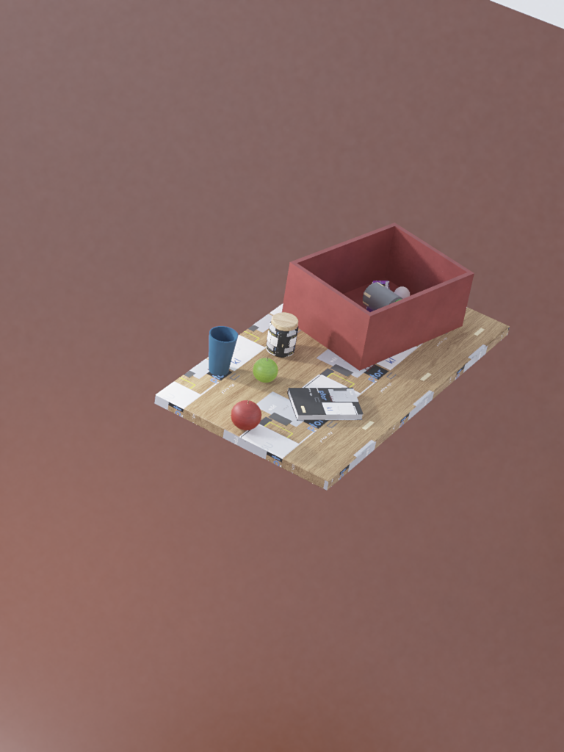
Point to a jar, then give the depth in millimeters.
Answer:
(282, 335), 5424 millimeters

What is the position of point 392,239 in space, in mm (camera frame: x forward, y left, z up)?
(5795, -304, 376)

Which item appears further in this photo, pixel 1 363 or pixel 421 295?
pixel 1 363

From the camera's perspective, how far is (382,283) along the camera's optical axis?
5725 mm

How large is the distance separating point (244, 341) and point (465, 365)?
587 millimetres

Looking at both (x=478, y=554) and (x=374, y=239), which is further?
(x=478, y=554)

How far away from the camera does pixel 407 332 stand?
5538 mm

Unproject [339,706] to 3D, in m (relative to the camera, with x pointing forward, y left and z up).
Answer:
(5.687, -0.155, -0.890)

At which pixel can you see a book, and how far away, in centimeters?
[324,404], 529.2 centimeters

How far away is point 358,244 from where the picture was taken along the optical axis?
5697 mm

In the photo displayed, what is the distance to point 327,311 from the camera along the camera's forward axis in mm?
5491

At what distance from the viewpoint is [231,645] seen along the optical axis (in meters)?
5.828

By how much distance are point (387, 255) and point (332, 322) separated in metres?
0.415

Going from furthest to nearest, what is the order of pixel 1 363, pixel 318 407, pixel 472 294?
pixel 472 294 → pixel 1 363 → pixel 318 407

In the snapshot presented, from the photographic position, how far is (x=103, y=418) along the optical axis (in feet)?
21.697

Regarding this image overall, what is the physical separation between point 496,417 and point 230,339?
1.786m

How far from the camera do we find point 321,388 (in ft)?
17.550

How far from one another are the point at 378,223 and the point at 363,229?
81 millimetres

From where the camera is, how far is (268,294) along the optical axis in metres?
7.348
